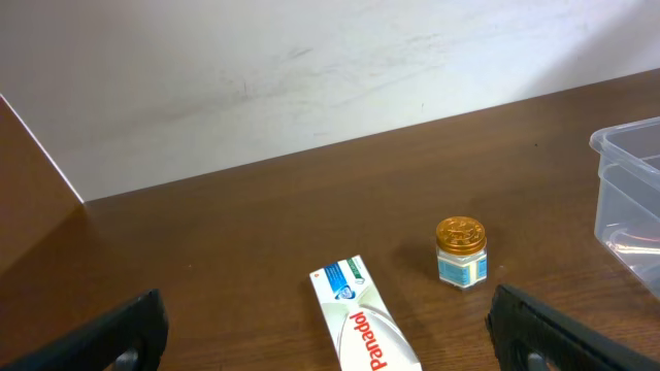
The gripper should point straight at the white Panadol box at (372, 346). How far must it move in each in-plane direction in meters? Number only. Positive means right and down.
Answer: (+0.030, +0.131)
Is the small gold-lidded jar at (459, 231) sitting left or right of the fingertips?
Answer: right
Work out how far the small gold-lidded jar at (459, 231) is from the camera's viewpoint. In meters, please. Number only.
Answer: 0.277
Would the gripper still be short of the white Panadol box at (372, 346) after advancing 0.07 meters in the direction it points?
Answer: Yes.
